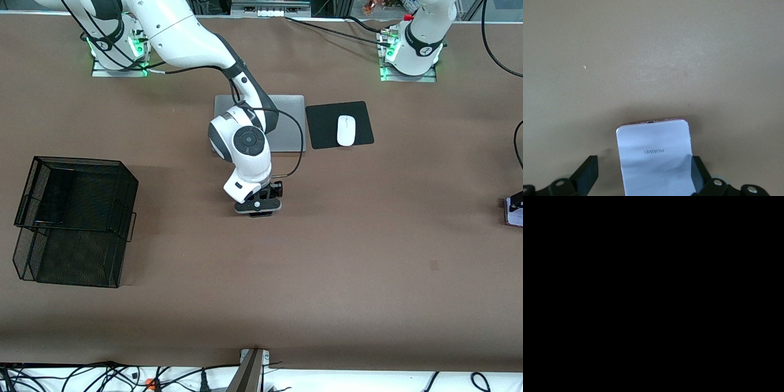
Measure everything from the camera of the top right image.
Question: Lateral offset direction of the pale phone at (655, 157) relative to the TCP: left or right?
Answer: right

